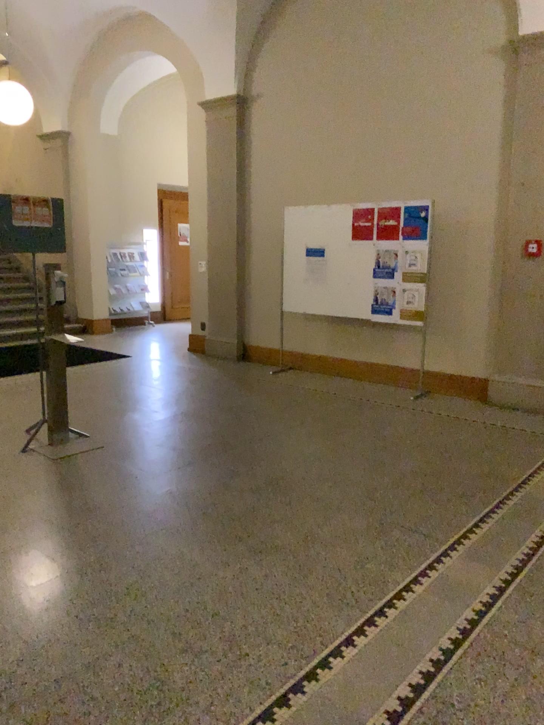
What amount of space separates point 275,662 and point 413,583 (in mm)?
804

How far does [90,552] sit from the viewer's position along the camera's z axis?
9.43 ft

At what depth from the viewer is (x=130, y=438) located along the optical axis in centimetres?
450

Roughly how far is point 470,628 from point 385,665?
1.43 ft

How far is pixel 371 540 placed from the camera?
9.90ft

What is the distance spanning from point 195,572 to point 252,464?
1.40 m

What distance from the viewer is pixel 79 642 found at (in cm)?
222

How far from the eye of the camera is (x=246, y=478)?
12.5 feet

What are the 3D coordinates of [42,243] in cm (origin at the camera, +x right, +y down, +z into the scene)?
(-168, -82, 443)

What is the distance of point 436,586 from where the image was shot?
8.63ft

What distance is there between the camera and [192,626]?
233 cm

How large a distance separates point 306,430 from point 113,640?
2.73 m

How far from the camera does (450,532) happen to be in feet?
10.1

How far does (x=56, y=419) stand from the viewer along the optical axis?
4242 mm

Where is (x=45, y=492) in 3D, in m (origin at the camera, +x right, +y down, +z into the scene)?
(-1.33, 0.82, 3.55)

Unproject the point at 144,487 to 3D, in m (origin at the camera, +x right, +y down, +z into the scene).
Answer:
(-0.77, 0.81, 3.66)

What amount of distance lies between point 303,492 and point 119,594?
1.38 metres
